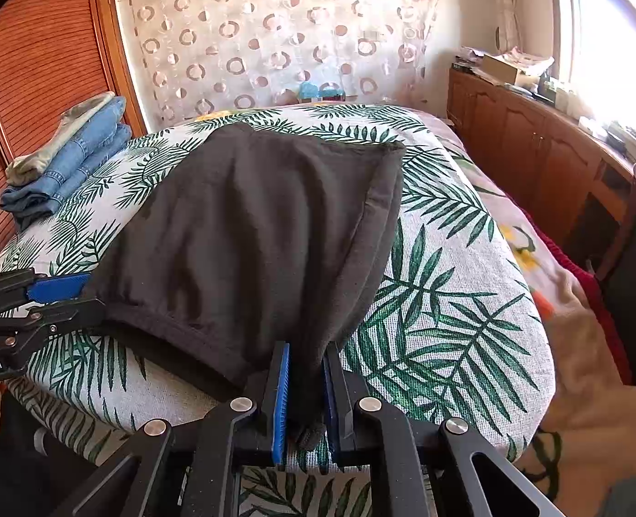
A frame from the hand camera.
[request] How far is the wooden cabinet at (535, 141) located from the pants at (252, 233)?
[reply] I get 147.3 centimetres.
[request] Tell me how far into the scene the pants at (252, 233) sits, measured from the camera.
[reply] Close to 16.0 centimetres.
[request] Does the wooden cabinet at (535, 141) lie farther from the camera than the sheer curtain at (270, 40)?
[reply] No
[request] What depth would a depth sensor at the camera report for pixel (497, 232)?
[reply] That's 17.6 centimetres.
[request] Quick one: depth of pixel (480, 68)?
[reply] About 134.9 centimetres.
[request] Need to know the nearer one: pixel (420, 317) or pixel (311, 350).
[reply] pixel (311, 350)
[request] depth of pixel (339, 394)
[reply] It's about 7.9 centimetres away.
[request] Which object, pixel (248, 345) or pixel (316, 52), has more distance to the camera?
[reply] Probably pixel (316, 52).
